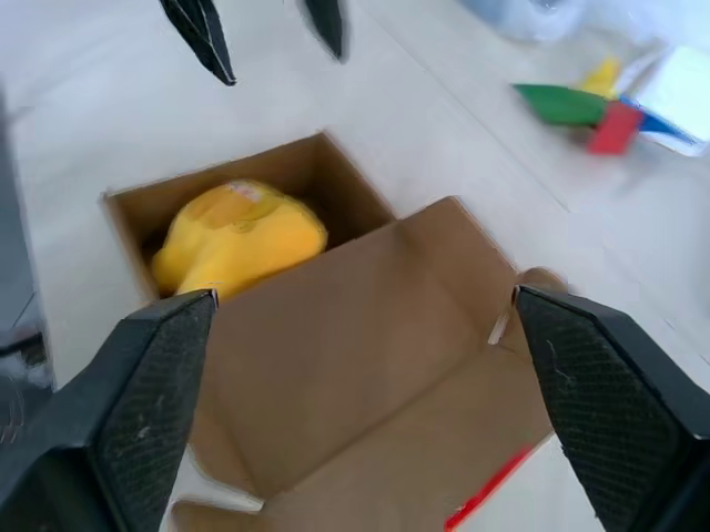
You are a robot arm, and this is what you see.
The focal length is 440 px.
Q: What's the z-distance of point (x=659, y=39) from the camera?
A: About 20.8 in.
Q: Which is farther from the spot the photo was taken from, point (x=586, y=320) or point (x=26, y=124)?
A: Point (x=26, y=124) lies farther out.
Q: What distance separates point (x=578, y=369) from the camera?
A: Looks like 3.0 in.
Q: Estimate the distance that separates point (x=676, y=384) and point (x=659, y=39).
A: I get 25.5 in.
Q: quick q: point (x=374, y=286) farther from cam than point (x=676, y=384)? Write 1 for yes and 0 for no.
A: 1
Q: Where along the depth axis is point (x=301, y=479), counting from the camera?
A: Roughly 7.4 in from the viewpoint.
